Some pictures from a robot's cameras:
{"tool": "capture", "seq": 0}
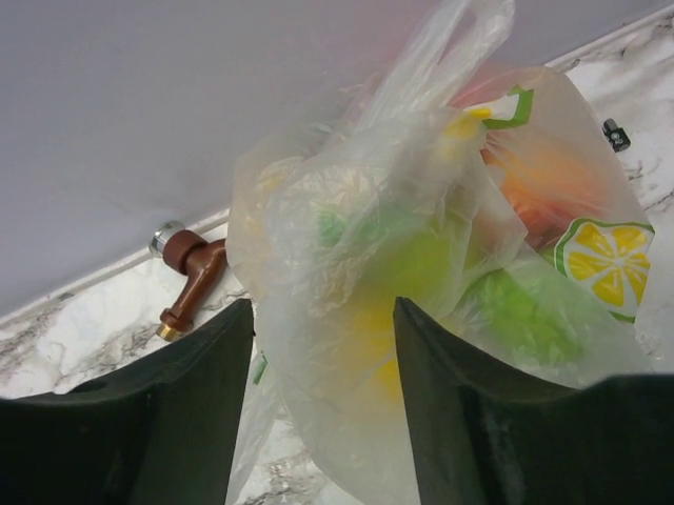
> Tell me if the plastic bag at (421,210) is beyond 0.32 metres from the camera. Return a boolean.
false
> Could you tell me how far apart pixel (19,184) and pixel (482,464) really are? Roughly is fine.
0.35 metres
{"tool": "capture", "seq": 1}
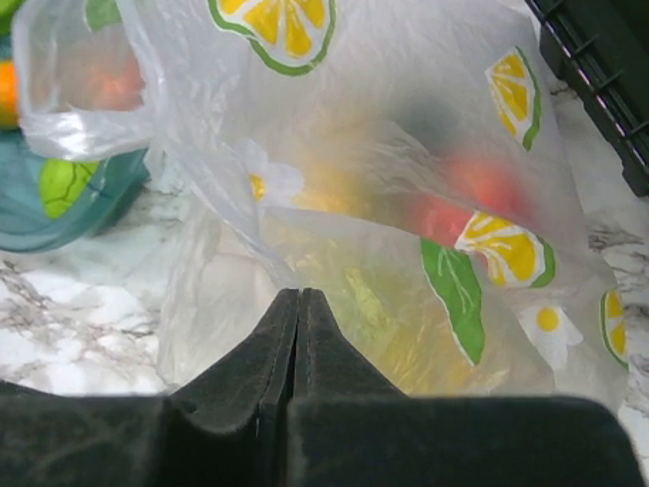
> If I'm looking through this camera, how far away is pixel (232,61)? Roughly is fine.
0.20 metres
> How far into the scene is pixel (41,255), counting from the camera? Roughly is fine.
0.52 metres
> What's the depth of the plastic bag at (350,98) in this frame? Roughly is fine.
0.23 metres
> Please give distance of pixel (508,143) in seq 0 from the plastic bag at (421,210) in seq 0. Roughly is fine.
0.06 metres
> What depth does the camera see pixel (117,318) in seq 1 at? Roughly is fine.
0.48 metres
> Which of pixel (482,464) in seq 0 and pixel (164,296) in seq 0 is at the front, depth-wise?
pixel (482,464) in seq 0
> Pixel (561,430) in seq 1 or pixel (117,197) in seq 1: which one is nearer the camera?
pixel (561,430) in seq 1
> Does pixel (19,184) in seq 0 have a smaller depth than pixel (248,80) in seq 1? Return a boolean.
false
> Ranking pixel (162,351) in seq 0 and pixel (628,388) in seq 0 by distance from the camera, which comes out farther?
pixel (162,351) in seq 0
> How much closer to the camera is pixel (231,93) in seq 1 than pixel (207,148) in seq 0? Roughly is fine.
0.12 metres
